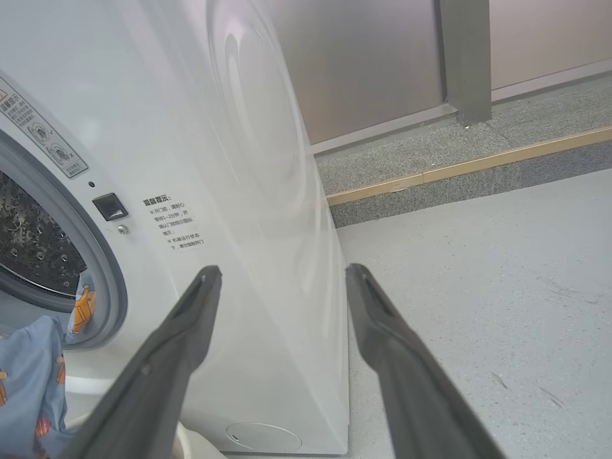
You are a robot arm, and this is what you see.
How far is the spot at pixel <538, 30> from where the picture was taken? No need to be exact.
Approximately 0.97 m
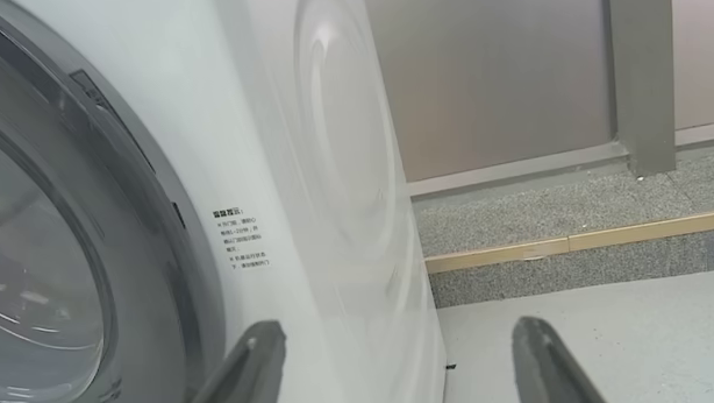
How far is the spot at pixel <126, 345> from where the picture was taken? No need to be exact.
Approximately 0.47 m
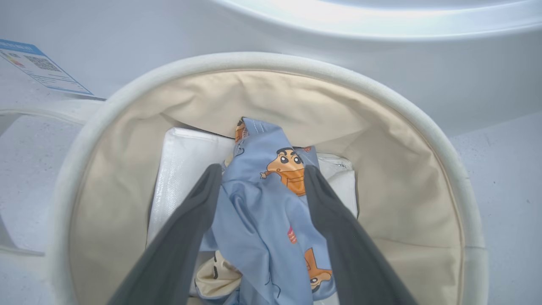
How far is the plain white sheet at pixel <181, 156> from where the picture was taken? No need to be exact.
Approximately 0.25 m
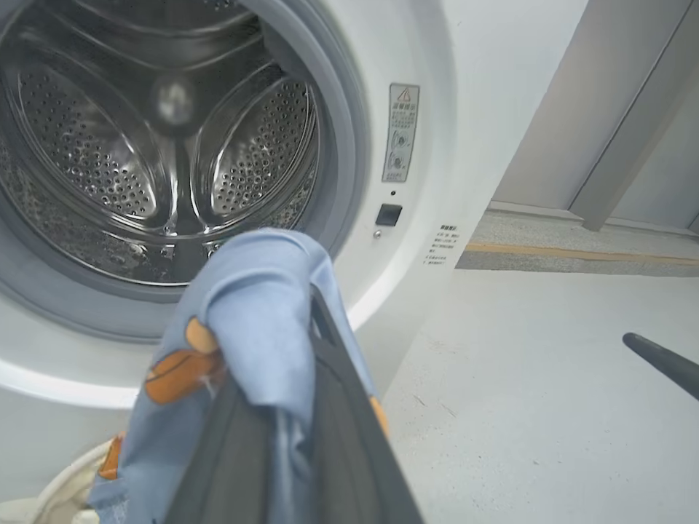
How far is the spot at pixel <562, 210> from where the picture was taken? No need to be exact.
Approximately 1.96 m
